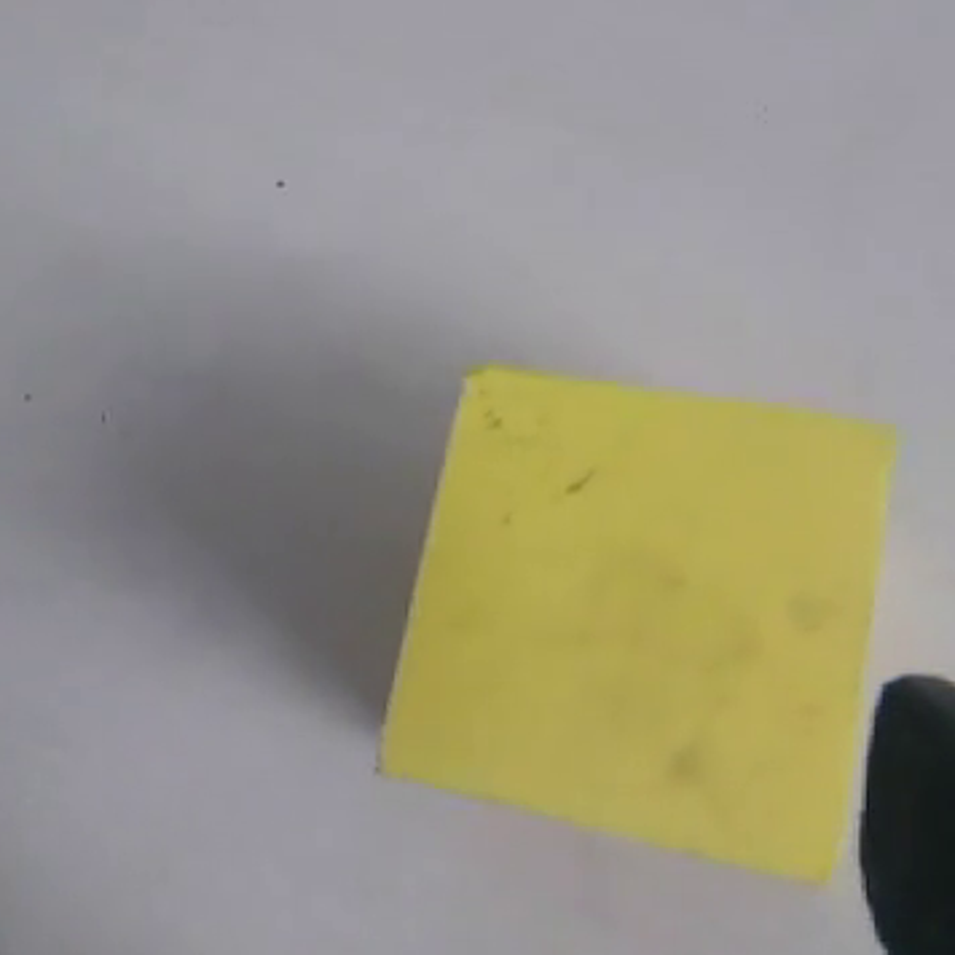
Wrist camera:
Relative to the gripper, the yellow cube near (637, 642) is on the right.
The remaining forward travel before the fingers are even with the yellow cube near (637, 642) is 5.6 centimeters.
